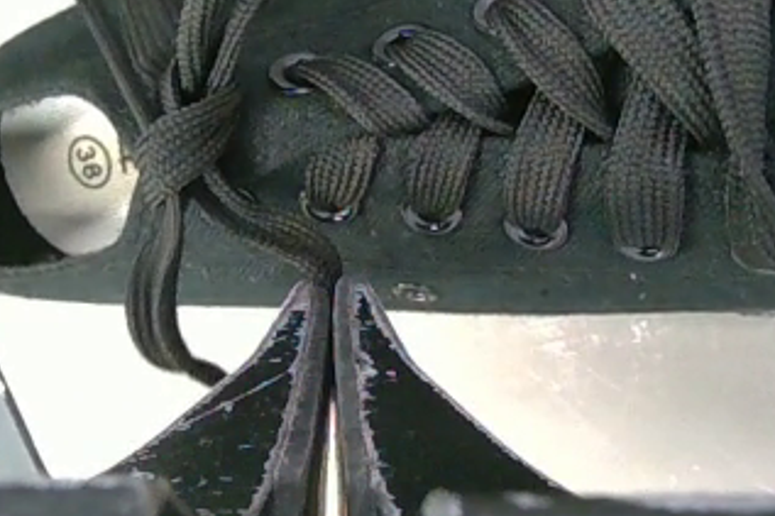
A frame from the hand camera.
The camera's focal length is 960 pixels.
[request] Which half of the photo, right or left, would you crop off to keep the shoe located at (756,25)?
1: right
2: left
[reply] 2
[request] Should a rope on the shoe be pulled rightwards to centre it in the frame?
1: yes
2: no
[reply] 2
